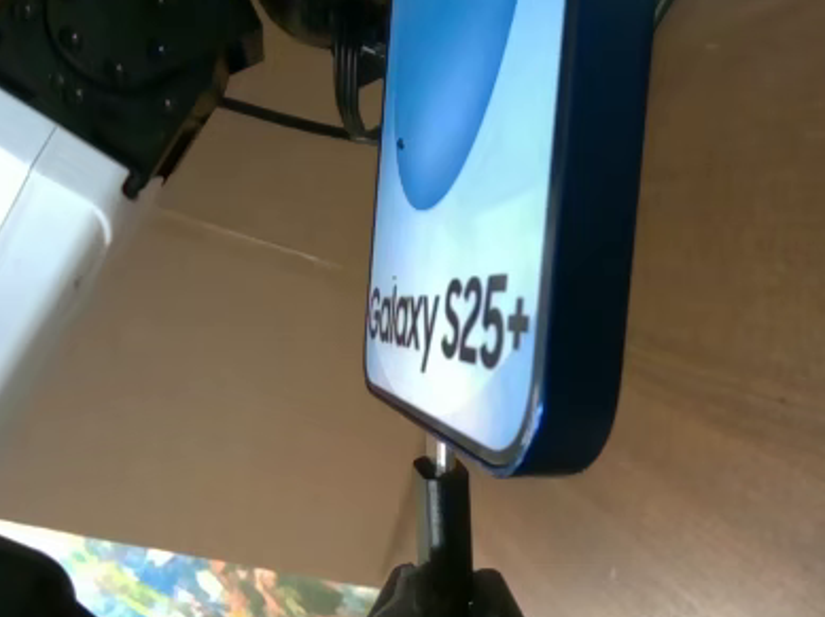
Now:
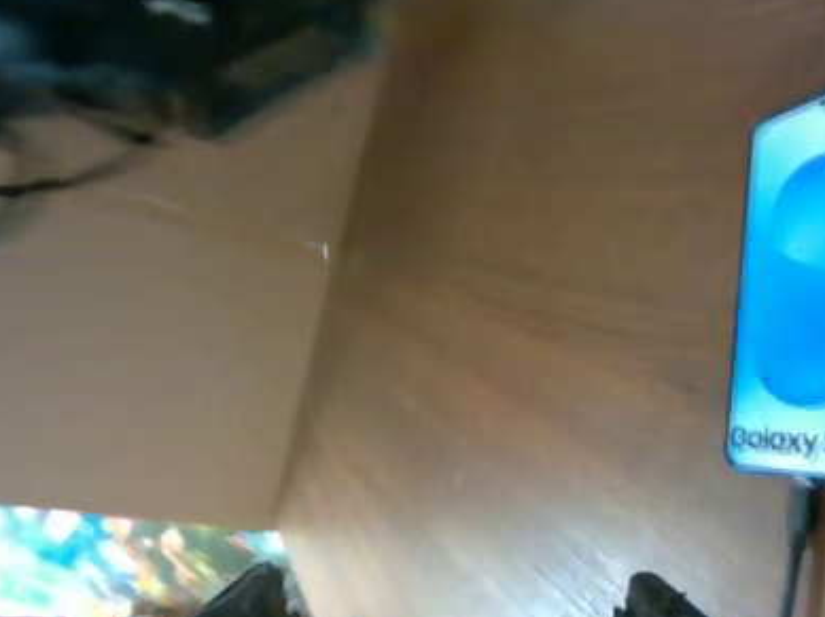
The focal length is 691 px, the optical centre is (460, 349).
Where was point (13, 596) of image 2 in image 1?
[114, 616]
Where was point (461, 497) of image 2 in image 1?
[615, 593]
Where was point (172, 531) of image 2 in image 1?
[267, 566]
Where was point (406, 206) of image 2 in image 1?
hidden
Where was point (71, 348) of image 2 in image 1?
[203, 391]
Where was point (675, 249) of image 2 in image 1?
out of view
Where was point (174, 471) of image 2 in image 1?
[290, 520]
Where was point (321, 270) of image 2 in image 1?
hidden
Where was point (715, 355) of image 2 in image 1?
out of view
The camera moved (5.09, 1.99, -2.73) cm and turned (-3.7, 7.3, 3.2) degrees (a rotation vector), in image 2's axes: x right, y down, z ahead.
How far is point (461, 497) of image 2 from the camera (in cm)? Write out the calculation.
Same point in image 1: (615, 593)
Lens distortion: small
Without the rotation = (615, 593) rotated by (3.7, -7.3, -3.2) degrees = (534, 533)
Parallax in x = 534 - 461 = 73 px
Pixels from centre = 534 - 460 = 74 px
Depth = (focal length × move right - pixels from centre × move ahead) / parallax = (691 × 5.09 - 74 × (-2.73)) / 73 = (3517.19 - (-202.02)) / 73 = 3719.21 / 73 = 50.9 cm
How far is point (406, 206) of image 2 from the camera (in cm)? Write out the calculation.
Same point in image 1: hidden, so can't triangulate
Estimated depth ≈ 72.0 cm
